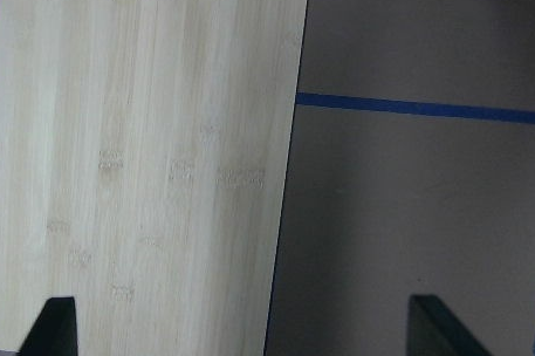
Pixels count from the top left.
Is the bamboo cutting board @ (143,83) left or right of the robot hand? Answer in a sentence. Relative to the gripper, the bamboo cutting board @ (143,83) is on the left.
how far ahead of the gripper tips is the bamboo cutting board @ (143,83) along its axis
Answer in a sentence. Along the tool axis, the bamboo cutting board @ (143,83) sits beyond the tool tip by 11.0 in.
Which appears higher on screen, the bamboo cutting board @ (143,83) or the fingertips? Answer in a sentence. The bamboo cutting board @ (143,83) is higher in the image.
